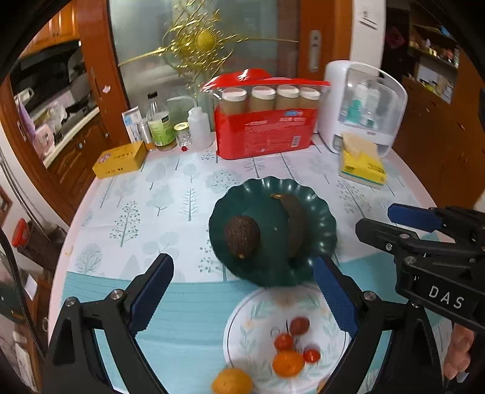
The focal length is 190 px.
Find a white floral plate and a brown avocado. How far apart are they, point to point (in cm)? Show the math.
White floral plate: pixel (242, 336), depth: about 23.4 cm
Brown avocado: pixel (242, 233), depth: about 28.9 cm
Gap across the image: about 15.7 cm
Depth gap = 28.9 - 23.4 = 5.5 cm
Straight-line distance = sqrt(gap across the image^2 + depth gap^2) = sqrt(15.7^2 + 5.5^2) = 16.6 cm
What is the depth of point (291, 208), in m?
0.349
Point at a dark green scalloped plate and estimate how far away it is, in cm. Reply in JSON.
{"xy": [315, 209], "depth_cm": 36.4}
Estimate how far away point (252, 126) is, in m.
0.418
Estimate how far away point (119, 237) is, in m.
0.352
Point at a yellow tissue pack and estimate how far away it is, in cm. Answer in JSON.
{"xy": [362, 164], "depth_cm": 40.0}
